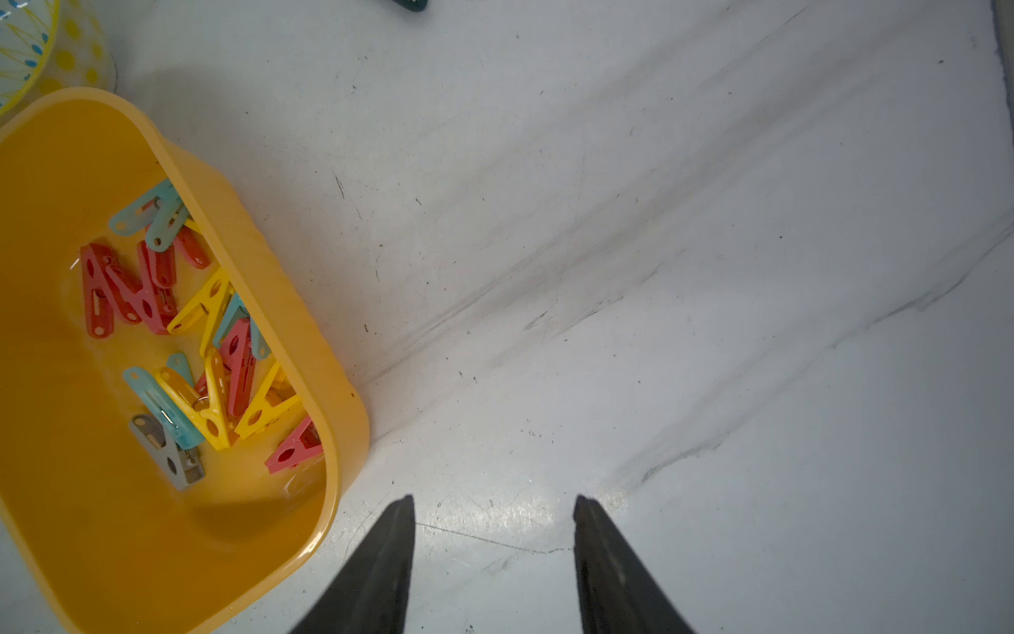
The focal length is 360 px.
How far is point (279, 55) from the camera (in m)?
0.23
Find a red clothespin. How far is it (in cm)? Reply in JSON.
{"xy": [103, 298], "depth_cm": 23.3}
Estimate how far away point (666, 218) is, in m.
0.21
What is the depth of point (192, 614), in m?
0.17
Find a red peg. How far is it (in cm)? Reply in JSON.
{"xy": [237, 351], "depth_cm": 21.5}
